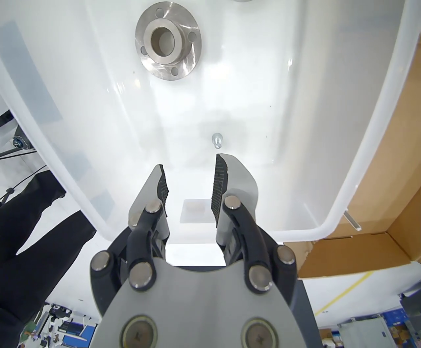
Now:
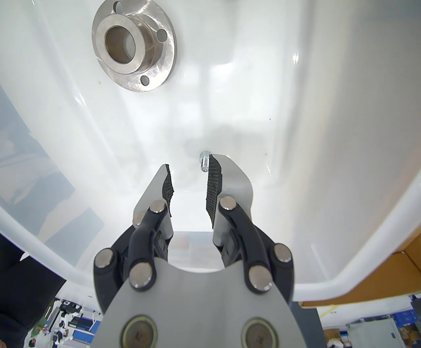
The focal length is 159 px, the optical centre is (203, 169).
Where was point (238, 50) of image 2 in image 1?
[248, 51]
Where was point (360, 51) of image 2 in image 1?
[338, 54]
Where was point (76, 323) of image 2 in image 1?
[66, 327]
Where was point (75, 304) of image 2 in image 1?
[65, 308]
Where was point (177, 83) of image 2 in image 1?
[198, 75]
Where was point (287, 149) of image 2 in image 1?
[283, 132]
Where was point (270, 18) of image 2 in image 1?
[272, 28]
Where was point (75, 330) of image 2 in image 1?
[65, 335]
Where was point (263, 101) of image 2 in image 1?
[265, 92]
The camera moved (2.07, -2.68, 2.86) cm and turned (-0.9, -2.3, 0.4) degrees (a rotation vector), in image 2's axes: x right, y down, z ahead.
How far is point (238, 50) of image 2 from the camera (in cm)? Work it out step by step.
Same point in image 1: (248, 51)
Lens distortion: too large to triangulate
Estimated depth ≈ 10.2 cm
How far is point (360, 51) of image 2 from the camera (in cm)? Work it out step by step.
Same point in image 1: (338, 54)
Lens distortion: too large to triangulate
Estimated depth ≈ 8.5 cm
